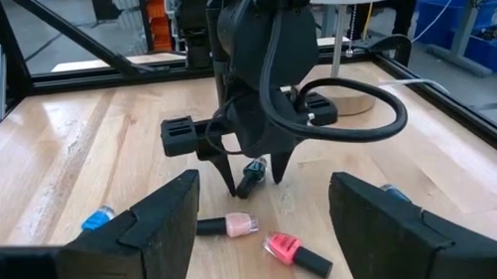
**How far to the left or right of where the gripper is pointing is the black cap near column 307, row 259? No need to be exact.**
right: 5 cm

**Looking down the gripper's axis, how far ahead of the tips is the black cap near column 307, row 259? No need to be exact.**
~12 cm

